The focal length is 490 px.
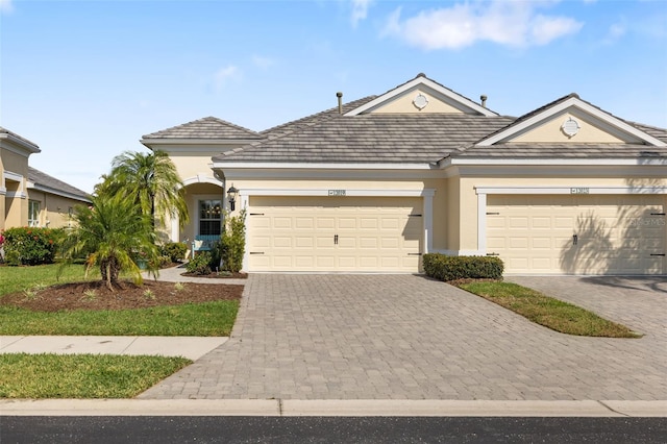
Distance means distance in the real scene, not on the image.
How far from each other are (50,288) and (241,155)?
284 inches

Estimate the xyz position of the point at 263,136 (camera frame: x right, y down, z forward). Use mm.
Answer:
(-3183, -3890, 22281)

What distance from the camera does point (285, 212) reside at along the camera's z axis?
55.0 ft

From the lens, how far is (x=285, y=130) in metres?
22.3

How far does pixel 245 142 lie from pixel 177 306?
13226mm

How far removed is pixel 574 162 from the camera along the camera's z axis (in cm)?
1544

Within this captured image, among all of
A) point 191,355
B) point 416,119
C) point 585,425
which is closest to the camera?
point 585,425

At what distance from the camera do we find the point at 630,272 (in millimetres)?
15766

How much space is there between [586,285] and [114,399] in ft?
42.3

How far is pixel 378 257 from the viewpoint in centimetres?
1678

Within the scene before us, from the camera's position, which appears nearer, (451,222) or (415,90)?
(451,222)

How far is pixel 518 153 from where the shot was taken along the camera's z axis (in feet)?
51.2

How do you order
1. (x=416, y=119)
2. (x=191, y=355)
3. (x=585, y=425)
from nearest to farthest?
1. (x=585, y=425)
2. (x=191, y=355)
3. (x=416, y=119)

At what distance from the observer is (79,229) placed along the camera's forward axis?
34.8 ft

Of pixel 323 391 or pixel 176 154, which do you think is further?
pixel 176 154

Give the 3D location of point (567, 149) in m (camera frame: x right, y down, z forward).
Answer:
(7.52, -2.33, 15.82)

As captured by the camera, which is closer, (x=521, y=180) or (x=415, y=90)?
(x=521, y=180)

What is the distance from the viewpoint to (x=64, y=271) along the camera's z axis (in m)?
16.0

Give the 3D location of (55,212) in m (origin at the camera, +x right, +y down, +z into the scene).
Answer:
(-15.95, -0.57, 28.28)

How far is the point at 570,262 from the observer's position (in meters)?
15.8

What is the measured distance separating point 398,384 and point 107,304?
6787 mm

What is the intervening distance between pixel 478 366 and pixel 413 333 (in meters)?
1.91

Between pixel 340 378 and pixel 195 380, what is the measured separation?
170 centimetres
